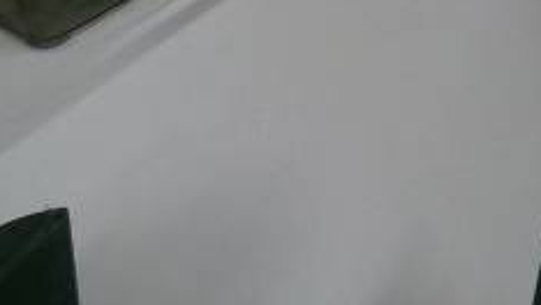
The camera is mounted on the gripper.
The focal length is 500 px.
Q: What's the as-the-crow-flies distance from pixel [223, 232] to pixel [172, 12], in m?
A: 0.124 meters
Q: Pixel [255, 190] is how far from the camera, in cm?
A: 17.2 centimeters
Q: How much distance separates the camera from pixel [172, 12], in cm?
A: 23.8 centimeters
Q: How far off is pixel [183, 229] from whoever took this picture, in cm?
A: 15.8 centimeters
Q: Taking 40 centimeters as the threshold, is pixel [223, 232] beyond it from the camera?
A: no
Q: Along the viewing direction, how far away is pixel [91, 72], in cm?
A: 20.5 centimeters
